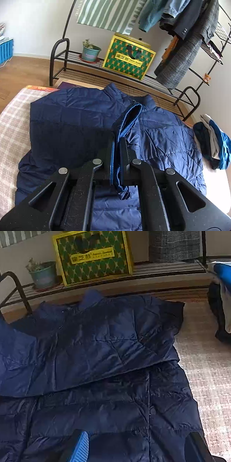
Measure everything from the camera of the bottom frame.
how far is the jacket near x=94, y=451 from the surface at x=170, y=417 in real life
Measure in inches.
~4.3 in
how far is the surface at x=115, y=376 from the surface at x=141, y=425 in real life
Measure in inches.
~4.3 in
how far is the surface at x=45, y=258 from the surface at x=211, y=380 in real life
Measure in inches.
~56.4 in
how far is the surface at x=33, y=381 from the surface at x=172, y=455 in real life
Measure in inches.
~11.5 in
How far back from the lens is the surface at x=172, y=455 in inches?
9.7 in.
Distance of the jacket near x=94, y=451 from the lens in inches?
Somewhere near 10.4 in.
